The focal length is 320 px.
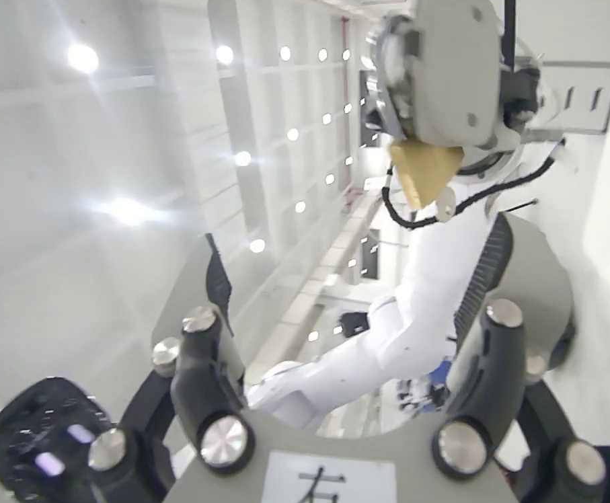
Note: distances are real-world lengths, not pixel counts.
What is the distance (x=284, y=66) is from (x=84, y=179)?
3.180 metres

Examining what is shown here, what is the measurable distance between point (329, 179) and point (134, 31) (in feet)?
12.987

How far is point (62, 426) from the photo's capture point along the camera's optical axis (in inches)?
21.96

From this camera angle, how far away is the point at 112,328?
3199 mm

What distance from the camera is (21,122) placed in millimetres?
2298

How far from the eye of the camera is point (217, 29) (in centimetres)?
360.2

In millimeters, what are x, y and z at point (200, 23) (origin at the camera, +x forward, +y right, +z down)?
(3252, -1113, -2451)

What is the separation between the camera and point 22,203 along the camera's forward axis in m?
2.408

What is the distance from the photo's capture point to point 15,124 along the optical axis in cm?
227.4

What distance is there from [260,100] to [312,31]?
1842 mm

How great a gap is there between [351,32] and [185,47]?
4.068 m

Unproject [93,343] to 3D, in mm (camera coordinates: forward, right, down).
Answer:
(3056, -1905, 832)

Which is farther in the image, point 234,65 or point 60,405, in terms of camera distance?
point 234,65

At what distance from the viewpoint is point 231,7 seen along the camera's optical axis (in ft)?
11.688

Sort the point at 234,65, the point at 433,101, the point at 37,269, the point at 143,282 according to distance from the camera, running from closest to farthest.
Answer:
the point at 433,101
the point at 37,269
the point at 143,282
the point at 234,65

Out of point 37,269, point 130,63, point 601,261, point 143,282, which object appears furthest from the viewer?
point 143,282

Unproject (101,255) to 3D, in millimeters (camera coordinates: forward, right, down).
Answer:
(3009, -1831, 29)

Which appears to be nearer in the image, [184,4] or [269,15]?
[184,4]

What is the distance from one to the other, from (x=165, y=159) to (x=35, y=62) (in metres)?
1.310

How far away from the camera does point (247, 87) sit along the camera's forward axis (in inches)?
157.74

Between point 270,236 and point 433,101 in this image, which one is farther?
point 270,236

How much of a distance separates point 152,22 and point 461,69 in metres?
3.809

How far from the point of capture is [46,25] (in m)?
2.278
